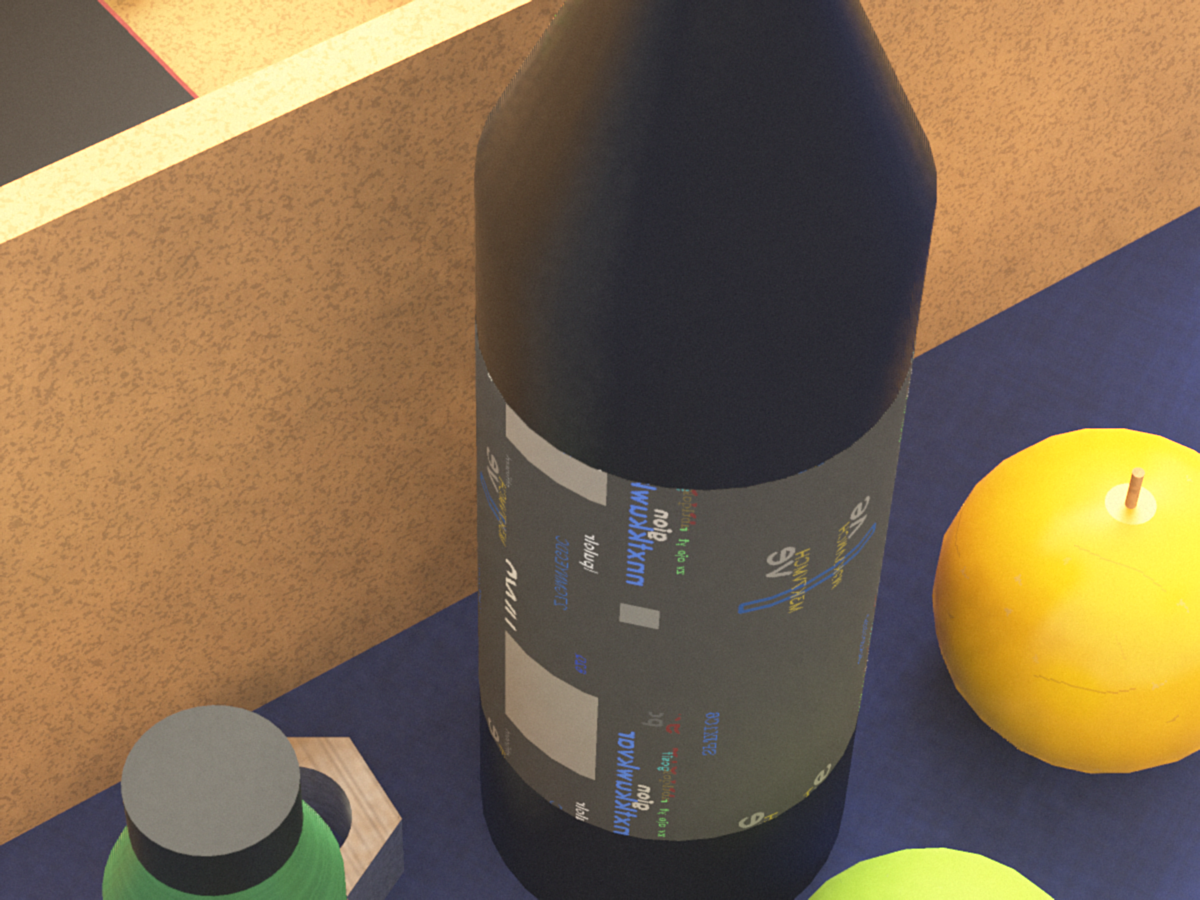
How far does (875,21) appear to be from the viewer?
653mm

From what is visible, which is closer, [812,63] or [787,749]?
[812,63]

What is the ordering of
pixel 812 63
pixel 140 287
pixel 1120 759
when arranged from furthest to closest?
pixel 1120 759 > pixel 140 287 > pixel 812 63

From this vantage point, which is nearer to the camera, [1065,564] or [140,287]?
[140,287]

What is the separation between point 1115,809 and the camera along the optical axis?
682 millimetres

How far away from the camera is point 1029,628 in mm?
645

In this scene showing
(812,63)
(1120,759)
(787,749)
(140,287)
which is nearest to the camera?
(812,63)

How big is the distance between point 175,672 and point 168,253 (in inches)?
4.80

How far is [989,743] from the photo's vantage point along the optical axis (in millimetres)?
691

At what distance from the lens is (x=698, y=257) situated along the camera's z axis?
0.506 meters

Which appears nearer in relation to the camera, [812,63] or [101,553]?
[812,63]

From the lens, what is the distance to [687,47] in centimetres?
49.0

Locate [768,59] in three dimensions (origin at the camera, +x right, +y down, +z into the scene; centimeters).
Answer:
(2.5, -5.9, 49.1)

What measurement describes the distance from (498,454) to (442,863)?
0.437 feet

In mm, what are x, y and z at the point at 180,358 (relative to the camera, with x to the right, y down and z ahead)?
(-76, -17, 595)

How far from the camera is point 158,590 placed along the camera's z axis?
641mm

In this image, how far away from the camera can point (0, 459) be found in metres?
0.584

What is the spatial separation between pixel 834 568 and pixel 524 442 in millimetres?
62

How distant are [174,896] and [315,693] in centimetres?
14.2

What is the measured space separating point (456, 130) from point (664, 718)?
0.114 m

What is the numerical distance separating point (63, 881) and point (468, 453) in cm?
12.0

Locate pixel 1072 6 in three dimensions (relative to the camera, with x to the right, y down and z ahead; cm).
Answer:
(10.0, -9.4, 69.2)

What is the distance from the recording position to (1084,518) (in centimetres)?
64.7
